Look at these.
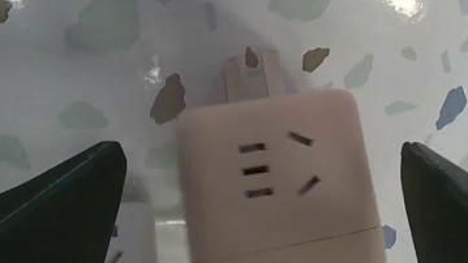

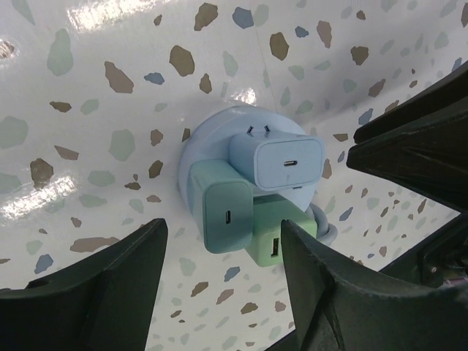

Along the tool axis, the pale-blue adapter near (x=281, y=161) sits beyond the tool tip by 2.6 cm.
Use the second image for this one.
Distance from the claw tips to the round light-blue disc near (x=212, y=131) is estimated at 6.1 cm.
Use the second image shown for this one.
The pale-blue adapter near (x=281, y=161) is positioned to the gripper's right.
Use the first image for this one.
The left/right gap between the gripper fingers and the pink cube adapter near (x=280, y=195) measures 0.6 cm right.
